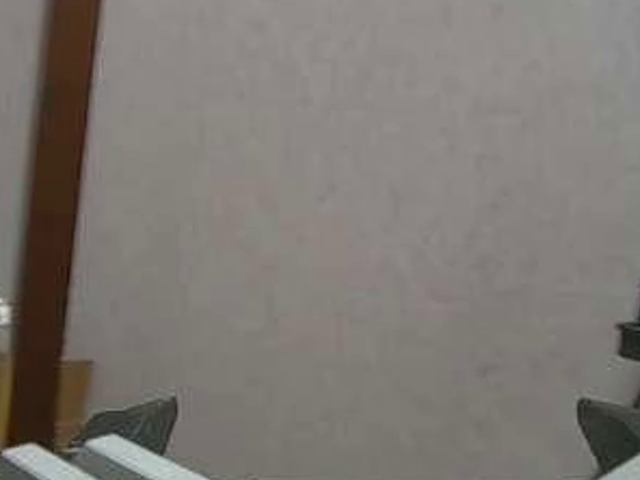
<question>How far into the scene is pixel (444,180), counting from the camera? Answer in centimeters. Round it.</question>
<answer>134 centimeters</answer>
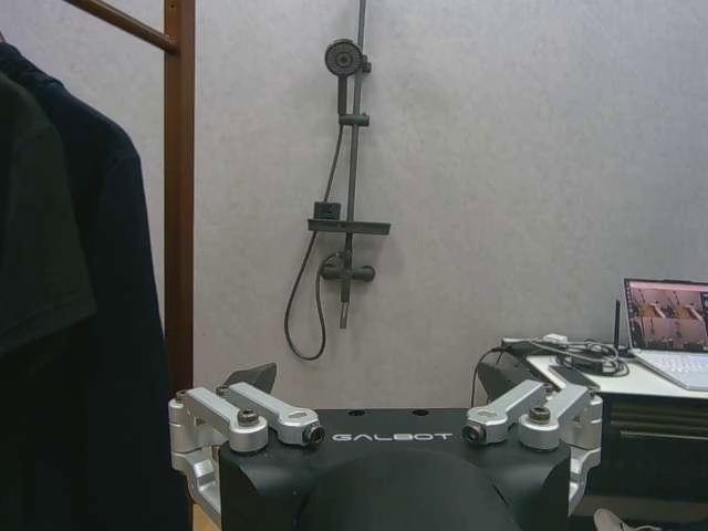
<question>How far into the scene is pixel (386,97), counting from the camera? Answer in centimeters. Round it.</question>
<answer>153 centimeters</answer>
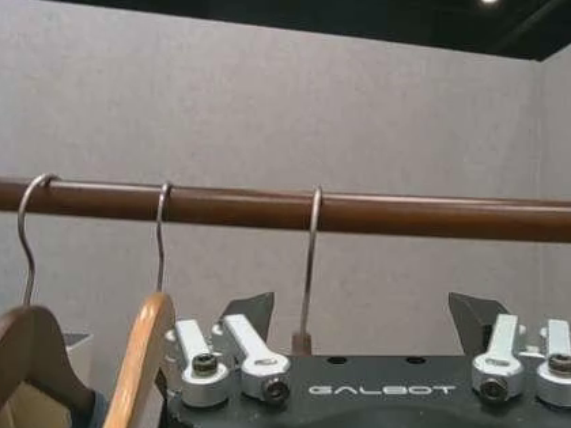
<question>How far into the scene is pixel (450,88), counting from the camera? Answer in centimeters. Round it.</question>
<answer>203 centimeters</answer>
